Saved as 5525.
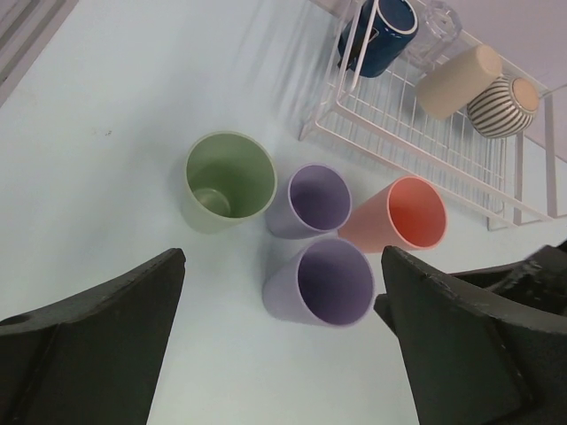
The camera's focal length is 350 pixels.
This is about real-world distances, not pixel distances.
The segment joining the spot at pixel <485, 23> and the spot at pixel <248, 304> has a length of 23.3 inches.
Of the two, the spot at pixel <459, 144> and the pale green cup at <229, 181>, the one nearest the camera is the pale green cup at <229, 181>.
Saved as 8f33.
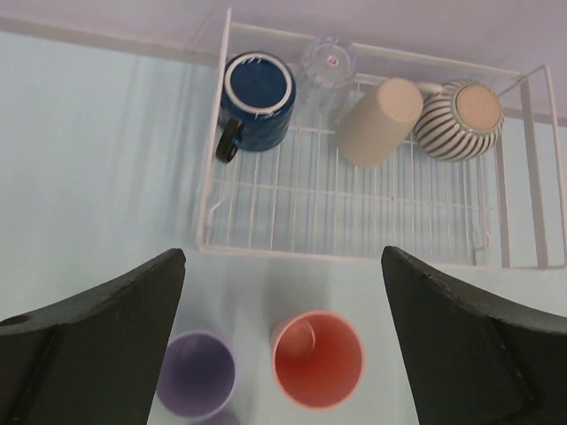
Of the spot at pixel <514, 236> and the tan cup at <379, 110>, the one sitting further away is the spot at pixel <514, 236>.
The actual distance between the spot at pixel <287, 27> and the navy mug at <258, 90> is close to 5.8 inches.
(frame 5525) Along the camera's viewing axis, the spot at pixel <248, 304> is 16.5 inches out.
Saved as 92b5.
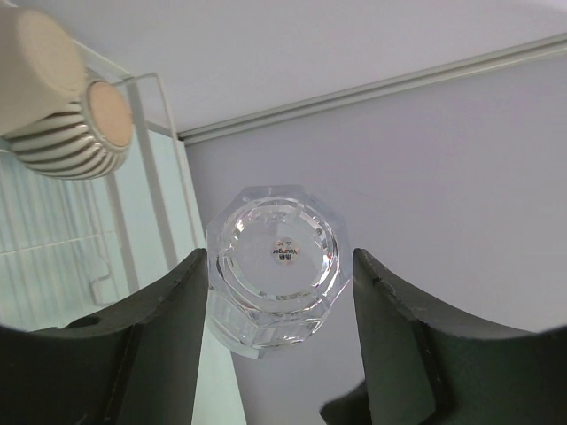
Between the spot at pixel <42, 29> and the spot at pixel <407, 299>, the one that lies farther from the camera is the spot at pixel <42, 29>.
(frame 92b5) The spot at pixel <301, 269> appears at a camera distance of 5.9 inches.
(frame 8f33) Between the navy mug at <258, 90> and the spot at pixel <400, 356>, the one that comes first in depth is the navy mug at <258, 90>.
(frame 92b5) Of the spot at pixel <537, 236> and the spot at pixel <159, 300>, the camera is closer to the spot at pixel <159, 300>.
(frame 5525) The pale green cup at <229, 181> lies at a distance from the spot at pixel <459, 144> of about 18.2 inches.
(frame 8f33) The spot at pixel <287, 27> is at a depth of 17.7 inches.
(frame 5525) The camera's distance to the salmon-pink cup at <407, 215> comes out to 17.8 inches.
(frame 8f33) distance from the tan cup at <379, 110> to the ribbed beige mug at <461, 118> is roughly 4.7 inches
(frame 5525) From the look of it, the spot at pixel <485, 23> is 22.5 inches from the camera.
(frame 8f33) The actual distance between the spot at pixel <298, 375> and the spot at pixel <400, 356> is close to 6.1 inches.
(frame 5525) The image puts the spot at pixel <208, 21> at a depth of 19.6 inches.
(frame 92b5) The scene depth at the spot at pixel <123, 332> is 2.5 inches.
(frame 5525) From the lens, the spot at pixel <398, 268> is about 5.1 inches away.
